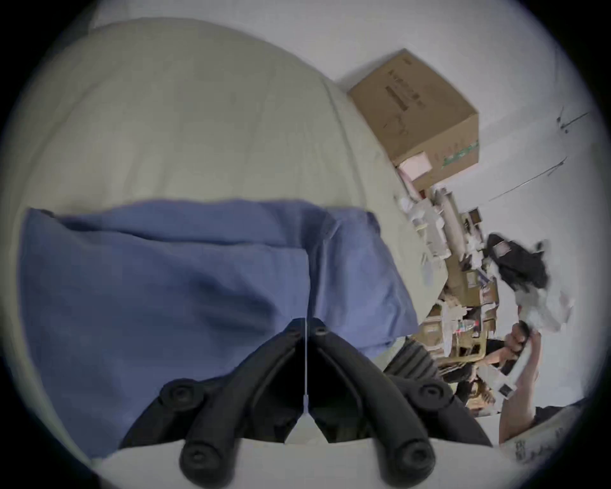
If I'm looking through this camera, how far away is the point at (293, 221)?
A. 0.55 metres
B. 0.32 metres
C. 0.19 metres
C
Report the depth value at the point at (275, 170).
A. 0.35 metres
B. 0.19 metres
B
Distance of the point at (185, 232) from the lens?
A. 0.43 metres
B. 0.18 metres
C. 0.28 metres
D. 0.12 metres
D
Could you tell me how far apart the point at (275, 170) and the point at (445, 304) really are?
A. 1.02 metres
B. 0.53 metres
A
